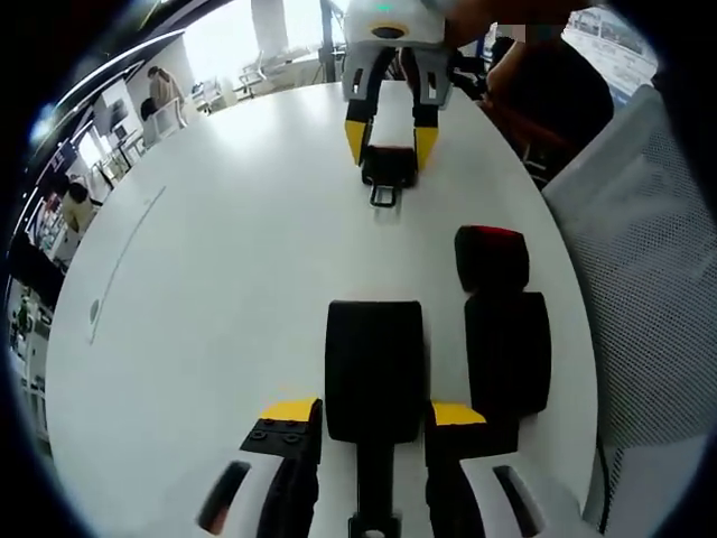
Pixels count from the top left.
Let me know the depth of the point at [359, 168]. Report lengths in cm. -> roughly 22.7cm
In the actual world, the point at [529, 201] is how far from the point at [288, 252], in cm? -> roughly 25.0cm
nearer the camera? the point at [529, 201] or the point at [328, 141] -> the point at [529, 201]
So how far away from us is the point at [390, 197] in this picture, in cm? -> roughly 20.0cm
